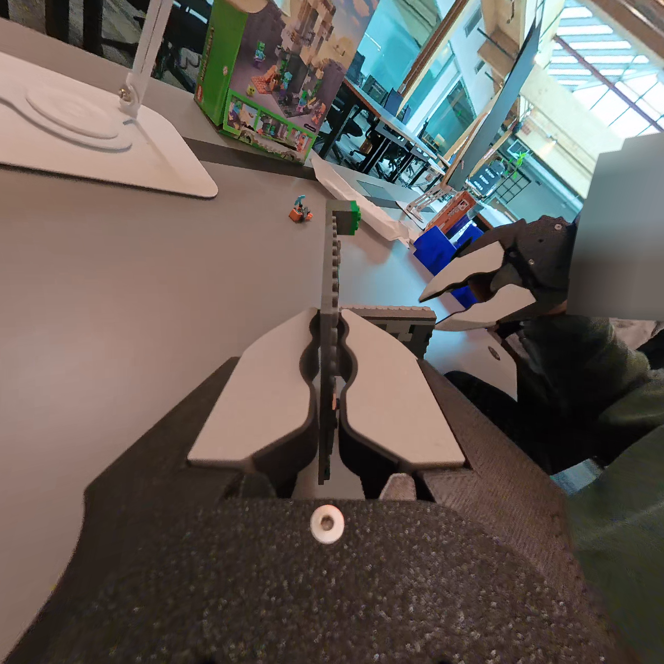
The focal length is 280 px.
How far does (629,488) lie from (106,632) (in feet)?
1.16

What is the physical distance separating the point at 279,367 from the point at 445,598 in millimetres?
66

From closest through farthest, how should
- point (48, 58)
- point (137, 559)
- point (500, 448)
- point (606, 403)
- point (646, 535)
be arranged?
point (137, 559)
point (500, 448)
point (646, 535)
point (48, 58)
point (606, 403)

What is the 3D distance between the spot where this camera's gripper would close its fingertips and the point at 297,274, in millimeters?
200

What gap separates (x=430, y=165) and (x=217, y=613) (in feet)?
18.41

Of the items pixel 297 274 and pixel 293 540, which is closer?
pixel 293 540

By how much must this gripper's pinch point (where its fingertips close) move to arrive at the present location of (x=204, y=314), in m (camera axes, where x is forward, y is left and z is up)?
(0.079, 0.100, 0.005)

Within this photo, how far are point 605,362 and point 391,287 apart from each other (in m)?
0.29

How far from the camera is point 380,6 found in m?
4.68

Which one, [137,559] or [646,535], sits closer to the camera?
[137,559]

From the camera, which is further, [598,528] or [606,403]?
[606,403]

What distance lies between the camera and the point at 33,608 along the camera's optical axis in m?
0.10

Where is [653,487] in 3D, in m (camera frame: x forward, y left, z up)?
(0.222, -0.256, -0.124)

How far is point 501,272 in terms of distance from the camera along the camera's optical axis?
293 millimetres

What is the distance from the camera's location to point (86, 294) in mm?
179

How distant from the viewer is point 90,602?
1.57 inches

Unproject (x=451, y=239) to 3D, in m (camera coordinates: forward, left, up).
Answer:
(1.261, -0.543, 0.417)

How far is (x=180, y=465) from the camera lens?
2.43 inches

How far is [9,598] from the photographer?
0.331 ft

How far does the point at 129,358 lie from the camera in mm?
171

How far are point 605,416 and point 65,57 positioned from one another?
792 mm

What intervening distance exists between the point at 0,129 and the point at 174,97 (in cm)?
29.7

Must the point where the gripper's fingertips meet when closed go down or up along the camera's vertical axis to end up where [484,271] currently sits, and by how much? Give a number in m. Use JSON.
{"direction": "up", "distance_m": 0.050}

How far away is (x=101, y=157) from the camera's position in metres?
0.25

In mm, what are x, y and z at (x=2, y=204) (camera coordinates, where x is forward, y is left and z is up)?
(182, 215, 83)

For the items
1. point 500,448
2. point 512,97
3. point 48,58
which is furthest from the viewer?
point 512,97

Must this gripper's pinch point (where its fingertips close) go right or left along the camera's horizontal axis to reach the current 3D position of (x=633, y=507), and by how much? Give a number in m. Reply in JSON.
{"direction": "right", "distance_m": 0.238}
